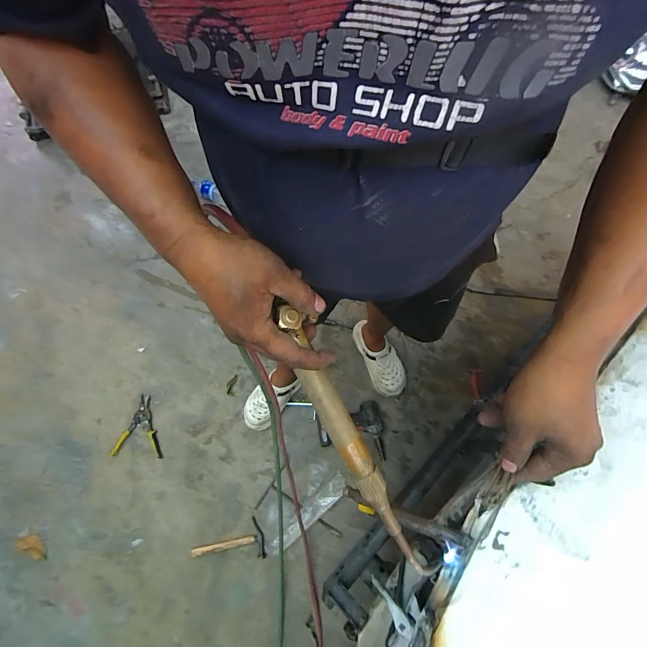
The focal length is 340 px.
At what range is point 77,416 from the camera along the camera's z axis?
49.23 inches

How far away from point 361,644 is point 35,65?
95.3 centimetres

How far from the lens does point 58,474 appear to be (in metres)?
1.199

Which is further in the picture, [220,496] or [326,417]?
[220,496]

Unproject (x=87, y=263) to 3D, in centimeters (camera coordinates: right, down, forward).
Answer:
(-101.5, -25.8, 147.2)

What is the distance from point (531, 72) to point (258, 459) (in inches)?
49.76

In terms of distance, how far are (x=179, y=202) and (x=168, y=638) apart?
136.2 cm

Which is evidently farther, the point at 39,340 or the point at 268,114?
the point at 39,340

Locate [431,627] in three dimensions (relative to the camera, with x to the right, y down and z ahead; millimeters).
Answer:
(117, 330, 372)

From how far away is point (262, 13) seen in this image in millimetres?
175

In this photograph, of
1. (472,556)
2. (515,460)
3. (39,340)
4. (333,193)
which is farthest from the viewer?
(39,340)

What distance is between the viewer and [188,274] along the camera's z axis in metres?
0.299

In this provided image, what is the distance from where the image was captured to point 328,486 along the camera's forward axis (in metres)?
1.167

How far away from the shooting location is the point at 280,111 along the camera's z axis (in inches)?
9.14

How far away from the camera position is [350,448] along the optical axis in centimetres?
34.4

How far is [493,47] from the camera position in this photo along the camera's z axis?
0.168 meters

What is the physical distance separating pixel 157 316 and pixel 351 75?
1348 mm

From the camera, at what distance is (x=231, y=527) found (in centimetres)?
114.6

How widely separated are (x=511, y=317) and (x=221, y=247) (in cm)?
132.7

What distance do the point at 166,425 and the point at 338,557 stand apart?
2.416 feet

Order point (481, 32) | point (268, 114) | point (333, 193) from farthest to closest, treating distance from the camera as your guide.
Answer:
point (333, 193), point (268, 114), point (481, 32)

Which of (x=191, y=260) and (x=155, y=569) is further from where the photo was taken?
(x=155, y=569)

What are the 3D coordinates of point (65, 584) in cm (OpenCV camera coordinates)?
(-77.1, 77.8, 102.2)
